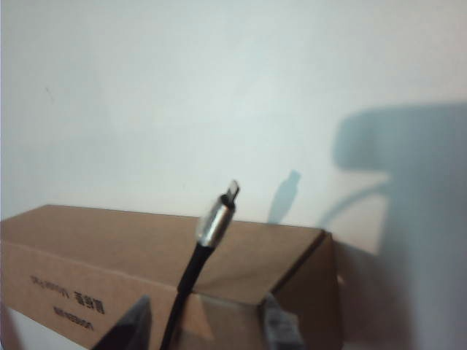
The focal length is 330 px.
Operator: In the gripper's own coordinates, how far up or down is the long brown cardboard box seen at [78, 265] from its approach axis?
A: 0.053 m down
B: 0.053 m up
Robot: A
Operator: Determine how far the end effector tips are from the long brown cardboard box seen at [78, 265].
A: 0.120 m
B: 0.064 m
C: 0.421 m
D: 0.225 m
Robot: A
